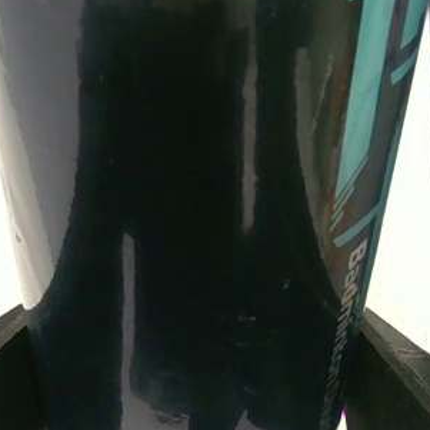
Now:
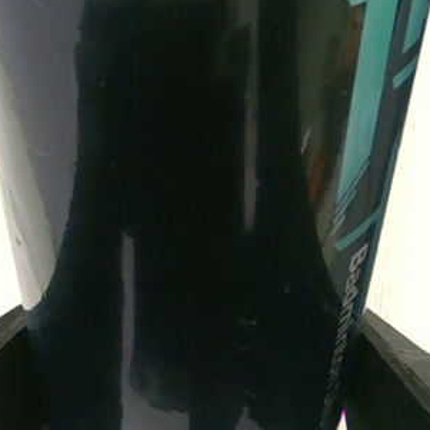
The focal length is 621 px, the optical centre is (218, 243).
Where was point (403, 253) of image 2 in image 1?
hidden
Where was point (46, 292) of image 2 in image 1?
on the gripper
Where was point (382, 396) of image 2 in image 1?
on the gripper
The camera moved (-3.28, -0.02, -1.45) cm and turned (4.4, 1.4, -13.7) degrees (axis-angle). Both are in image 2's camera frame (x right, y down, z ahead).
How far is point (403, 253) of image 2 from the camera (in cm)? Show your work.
Match in image 1: hidden, so can't triangulate
Depth by eye ≈ 30.3 cm
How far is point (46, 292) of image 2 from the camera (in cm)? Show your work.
Match in image 1: it moves with the camera, so can't triangulate
Depth by eye ≈ 10.2 cm
